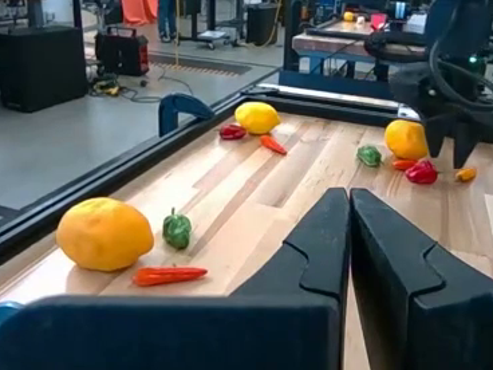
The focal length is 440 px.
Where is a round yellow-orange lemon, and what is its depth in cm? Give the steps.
Position in the image: (105, 237)
Edges: (75, 205), (133, 263)
Size in pixels = √((133 − 75)² + (263 − 205)²) = 82 px
True size ≈ 6.6 cm
Depth = focal length × true size / size in pixels = 440 × 6.6 / 82 = 35.4 cm
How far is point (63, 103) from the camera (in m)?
3.537
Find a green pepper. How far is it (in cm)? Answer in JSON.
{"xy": [177, 223], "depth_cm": 39.8}
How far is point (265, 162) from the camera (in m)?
0.587
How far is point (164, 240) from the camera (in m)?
0.404
